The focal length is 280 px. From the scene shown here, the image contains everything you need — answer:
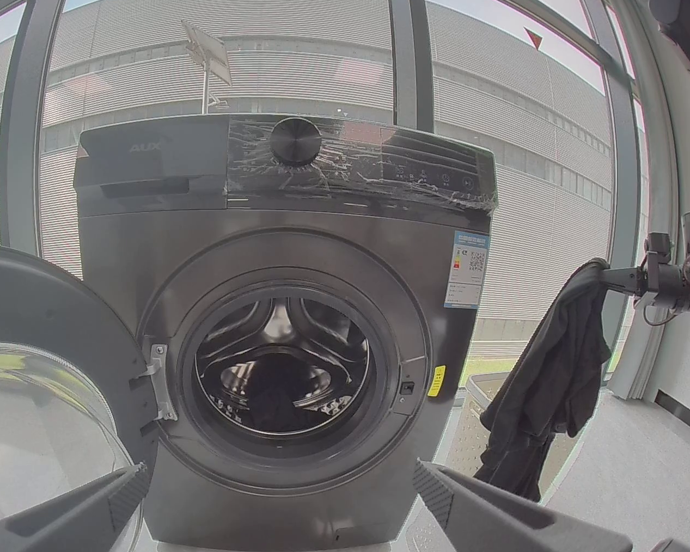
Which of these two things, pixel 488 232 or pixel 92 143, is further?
pixel 488 232

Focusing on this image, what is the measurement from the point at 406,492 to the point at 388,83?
1.266 m

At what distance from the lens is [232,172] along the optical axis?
310mm

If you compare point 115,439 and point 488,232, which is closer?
point 115,439

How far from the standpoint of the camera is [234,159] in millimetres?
312

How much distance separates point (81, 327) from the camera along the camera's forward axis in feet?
0.674

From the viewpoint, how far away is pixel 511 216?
1183 mm

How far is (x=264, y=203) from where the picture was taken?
13.08 inches

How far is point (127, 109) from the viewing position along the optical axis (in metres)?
0.782

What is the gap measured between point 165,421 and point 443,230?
0.506m

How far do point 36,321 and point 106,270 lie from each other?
14.7 centimetres

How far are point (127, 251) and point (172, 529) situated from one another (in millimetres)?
581

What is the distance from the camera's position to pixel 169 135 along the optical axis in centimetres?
29.3

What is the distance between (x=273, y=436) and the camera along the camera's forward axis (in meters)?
0.464

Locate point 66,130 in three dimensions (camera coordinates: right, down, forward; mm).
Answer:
(-1017, -639, 717)

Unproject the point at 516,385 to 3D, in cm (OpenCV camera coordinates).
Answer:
(25.6, 14.6, 37.5)

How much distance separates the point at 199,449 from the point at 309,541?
0.347 m

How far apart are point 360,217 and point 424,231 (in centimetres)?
9.2

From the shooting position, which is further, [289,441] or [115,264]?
[289,441]

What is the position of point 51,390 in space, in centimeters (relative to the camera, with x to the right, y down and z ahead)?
(-25.6, 9.4, 14.9)

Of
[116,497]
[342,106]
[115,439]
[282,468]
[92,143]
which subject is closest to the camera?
[116,497]

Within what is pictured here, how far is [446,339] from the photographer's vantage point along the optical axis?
16.91 inches

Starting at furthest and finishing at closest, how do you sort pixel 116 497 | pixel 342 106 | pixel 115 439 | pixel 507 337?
pixel 507 337, pixel 342 106, pixel 115 439, pixel 116 497
